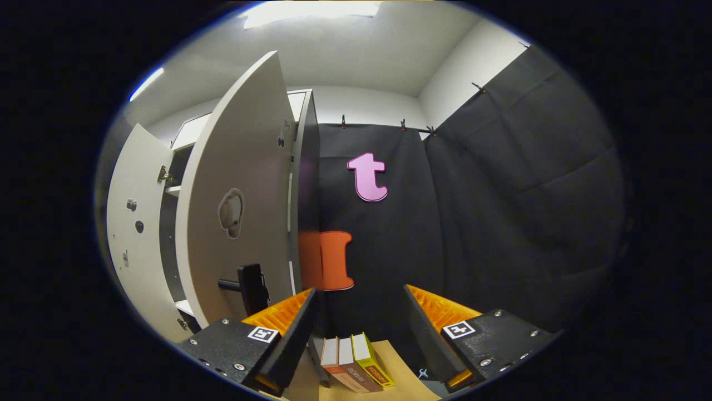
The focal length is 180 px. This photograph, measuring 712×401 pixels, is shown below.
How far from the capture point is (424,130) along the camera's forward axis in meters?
1.070

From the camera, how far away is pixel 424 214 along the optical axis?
2.724 feet

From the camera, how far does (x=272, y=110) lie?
231 millimetres

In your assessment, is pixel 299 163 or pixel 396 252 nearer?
pixel 299 163

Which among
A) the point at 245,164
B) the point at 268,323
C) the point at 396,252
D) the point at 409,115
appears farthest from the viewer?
the point at 409,115

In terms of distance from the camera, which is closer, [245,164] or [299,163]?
[245,164]

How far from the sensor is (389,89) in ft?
6.008

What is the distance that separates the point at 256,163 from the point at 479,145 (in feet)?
2.798

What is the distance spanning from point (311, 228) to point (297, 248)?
171mm

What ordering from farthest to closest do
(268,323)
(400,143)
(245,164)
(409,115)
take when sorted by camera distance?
(409,115)
(400,143)
(245,164)
(268,323)

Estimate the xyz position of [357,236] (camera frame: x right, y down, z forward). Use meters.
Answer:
(0.002, 0.164, 0.790)

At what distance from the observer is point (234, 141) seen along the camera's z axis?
0.140 meters

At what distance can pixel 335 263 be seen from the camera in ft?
2.486

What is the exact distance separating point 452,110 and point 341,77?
136.8 cm

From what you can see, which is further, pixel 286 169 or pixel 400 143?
pixel 400 143

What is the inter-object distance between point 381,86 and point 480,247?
7.405ft

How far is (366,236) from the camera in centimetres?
79.3

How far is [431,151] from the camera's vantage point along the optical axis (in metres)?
0.992

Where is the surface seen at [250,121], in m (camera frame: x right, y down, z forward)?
(-0.130, -0.116, 0.166)

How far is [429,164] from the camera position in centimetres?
97.5

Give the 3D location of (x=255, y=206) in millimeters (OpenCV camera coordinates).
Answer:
(-126, 2, 197)

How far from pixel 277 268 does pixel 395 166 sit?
840 mm

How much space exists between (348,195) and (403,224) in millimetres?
303
